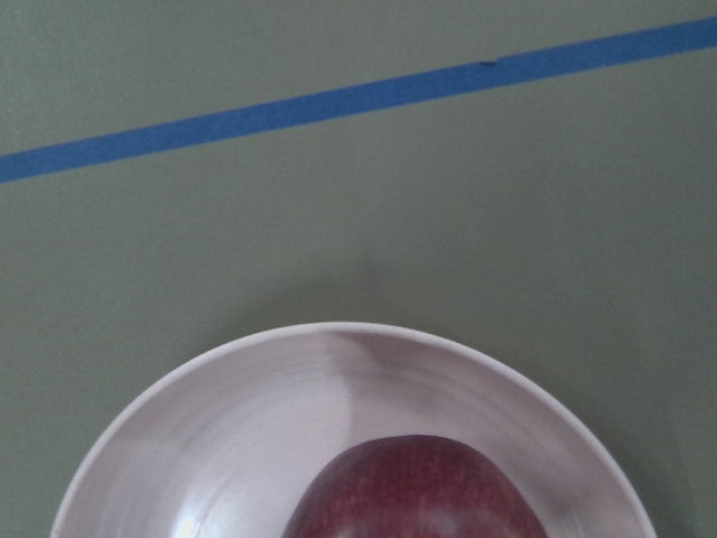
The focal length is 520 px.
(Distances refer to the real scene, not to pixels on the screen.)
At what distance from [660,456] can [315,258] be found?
0.14 metres

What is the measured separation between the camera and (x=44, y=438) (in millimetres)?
198

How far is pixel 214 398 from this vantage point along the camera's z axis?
175 mm

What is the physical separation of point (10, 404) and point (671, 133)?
0.26 meters

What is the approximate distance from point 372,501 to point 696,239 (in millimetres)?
140

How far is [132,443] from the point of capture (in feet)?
0.57

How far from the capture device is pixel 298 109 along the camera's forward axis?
18.6cm

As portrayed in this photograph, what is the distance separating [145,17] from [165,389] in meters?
0.13

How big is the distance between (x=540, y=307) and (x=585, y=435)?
0.04 meters

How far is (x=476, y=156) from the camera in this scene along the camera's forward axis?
18.2 centimetres

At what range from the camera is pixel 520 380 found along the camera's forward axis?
0.16 m

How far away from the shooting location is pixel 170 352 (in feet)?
0.63

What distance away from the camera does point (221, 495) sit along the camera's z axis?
18.7cm

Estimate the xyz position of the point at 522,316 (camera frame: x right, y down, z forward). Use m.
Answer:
(0.057, 0.016, 0.182)

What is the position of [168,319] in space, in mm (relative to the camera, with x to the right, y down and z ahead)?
(-70, 18, 192)

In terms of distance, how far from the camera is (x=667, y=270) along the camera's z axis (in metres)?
0.18

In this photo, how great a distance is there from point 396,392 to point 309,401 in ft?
0.10

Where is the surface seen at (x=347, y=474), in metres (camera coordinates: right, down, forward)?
(-0.003, 0.053, 0.136)
